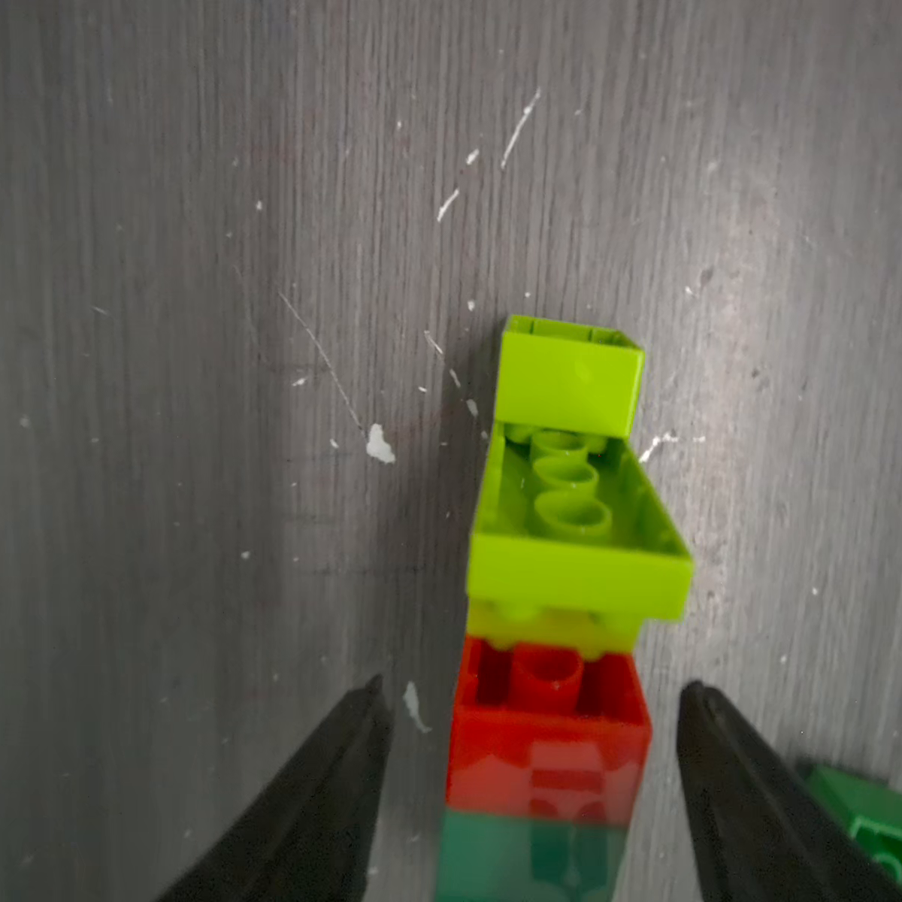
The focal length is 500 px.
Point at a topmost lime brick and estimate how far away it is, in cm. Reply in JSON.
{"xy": [572, 367], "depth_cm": 10.1}
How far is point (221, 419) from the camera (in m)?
0.141
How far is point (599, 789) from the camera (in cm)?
7.0
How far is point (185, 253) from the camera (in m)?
0.136
